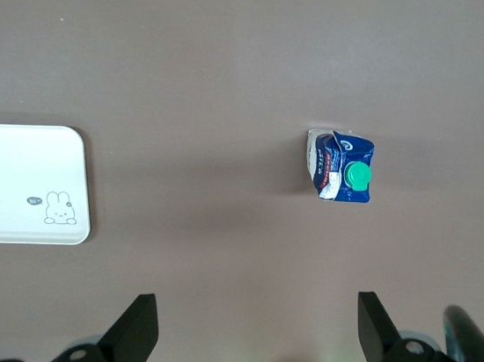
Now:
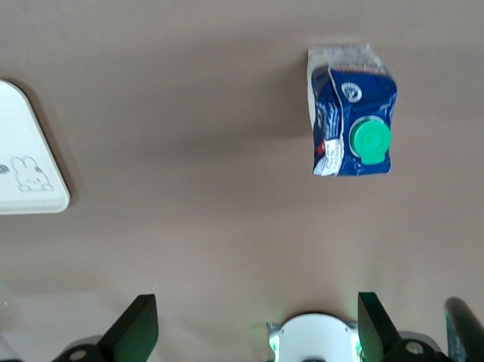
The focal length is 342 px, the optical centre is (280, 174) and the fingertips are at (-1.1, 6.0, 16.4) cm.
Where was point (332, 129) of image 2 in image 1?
[334, 165]
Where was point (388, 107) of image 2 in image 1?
[369, 156]
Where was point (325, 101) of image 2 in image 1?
[331, 147]
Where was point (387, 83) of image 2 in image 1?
[368, 142]
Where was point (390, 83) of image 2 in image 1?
[370, 143]
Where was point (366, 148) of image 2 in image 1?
[355, 179]
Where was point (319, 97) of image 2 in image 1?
[327, 145]
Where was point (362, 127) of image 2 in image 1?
[353, 166]
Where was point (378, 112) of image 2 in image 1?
[363, 159]
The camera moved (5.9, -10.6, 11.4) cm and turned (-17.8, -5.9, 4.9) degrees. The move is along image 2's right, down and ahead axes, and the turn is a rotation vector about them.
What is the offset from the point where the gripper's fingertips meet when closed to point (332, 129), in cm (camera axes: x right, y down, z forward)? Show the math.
Same point in image 1: (334, 165)
Lens distortion: small
With the camera's turn undone = (334, 165) rotated by (17.8, 5.9, -4.9) degrees = (370, 46)
Disparity in y = 46 - 129 = -83 px
Pixels from centre = 46 - 174 = -128 px
Depth = (focal length * move down - pixels from centre * move ahead) / disparity = (342 * (-10.6) - (-128) * 11.4) / (-83) = (-3625.2 - (-1459.2)) / (-83) = -2166 / (-83) = 26.1 cm
Right of the camera = (x - centre x) * depth / focal length = (332 - 280) * 26.1 / 342 = 4.0 cm
Down from the camera = (y - centre y) * depth / focal length = (129 - 174) * 26.1 / 342 = -3.4 cm
Offset = (right, down, depth) - fingertips = (4.0, -3.4, 26.1) - (-1.1, 6.0, 16.4) = (5.1, -9.4, 9.7) cm
Would the fingertips close on that exact spot? no
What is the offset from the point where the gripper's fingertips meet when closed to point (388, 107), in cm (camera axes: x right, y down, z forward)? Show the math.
Same point in image 1: (369, 156)
Lens distortion: small
With the camera's turn undone = (369, 156) rotated by (17.8, 5.9, -4.9) degrees = (409, 31)
Disparity in y = 31 - 107 = -76 px
Pixels from centre = 31 - 174 = -143 px
Depth = (focal length * move down - pixels from centre * move ahead) / disparity = (342 * (-10.6) - (-143) * 11.4) / (-76) = (-3625.2 - (-1630.2)) / (-76) = -1995 / (-76) = 26.2 cm
Right of the camera = (x - centre x) * depth / focal length = (388 - 280) * 26.2 / 342 = 8.3 cm
Down from the camera = (y - centre y) * depth / focal length = (107 - 174) * 26.2 / 342 = -5.1 cm
Offset = (right, down, depth) - fingertips = (8.3, -5.1, 26.2) - (-1.1, 6.0, 16.4) = (9.4, -11.1, 9.8) cm
Would the fingertips close on that exact spot? no
